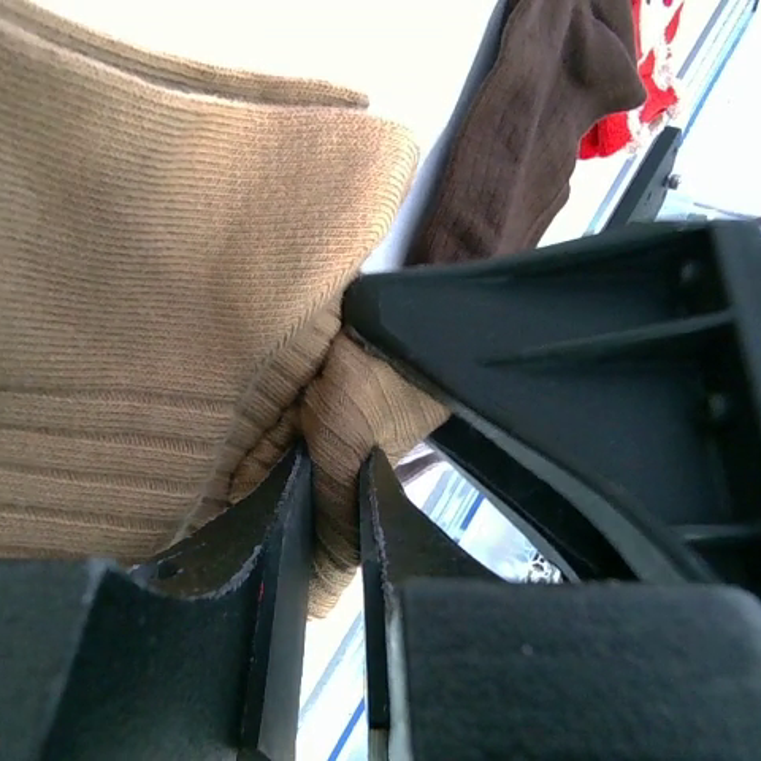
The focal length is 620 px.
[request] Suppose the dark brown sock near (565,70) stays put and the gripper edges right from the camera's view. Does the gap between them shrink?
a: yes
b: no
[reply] a
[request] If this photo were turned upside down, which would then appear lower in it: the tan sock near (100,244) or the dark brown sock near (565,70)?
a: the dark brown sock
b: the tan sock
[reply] a
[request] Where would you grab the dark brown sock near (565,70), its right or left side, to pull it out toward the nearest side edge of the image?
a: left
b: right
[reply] b
